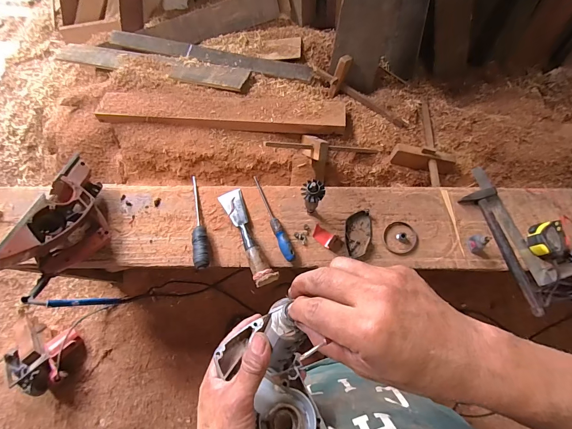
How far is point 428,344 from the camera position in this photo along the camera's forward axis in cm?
21.4

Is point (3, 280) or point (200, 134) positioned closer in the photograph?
point (200, 134)

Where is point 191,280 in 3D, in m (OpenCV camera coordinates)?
(-0.418, 0.289, 1.377)

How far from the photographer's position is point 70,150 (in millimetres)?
1132

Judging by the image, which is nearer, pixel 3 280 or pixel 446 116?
pixel 446 116

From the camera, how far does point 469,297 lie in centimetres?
141.4

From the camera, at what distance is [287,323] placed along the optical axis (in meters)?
0.28

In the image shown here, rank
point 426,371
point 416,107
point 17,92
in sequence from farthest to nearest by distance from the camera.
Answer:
point 17,92 > point 416,107 > point 426,371

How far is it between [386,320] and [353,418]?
182mm

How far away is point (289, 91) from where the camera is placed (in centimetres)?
100.4

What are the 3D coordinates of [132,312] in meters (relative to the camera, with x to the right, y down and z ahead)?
(-0.649, 0.412, 1.319)

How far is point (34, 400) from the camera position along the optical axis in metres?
1.24

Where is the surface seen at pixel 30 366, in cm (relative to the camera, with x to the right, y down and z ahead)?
(-91.9, 54.7, 112.5)

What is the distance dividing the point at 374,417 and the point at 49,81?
6.014ft

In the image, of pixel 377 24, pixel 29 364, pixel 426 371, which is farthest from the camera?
pixel 29 364

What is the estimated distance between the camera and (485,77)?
117.3 centimetres

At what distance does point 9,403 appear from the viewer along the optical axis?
126.3 centimetres

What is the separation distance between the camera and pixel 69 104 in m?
1.14

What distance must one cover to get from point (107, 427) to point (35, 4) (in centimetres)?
209.9

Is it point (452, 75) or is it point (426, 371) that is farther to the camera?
point (452, 75)

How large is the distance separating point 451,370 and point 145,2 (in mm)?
1417

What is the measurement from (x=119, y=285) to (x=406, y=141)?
4.064 ft

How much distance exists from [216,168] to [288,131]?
0.25 meters
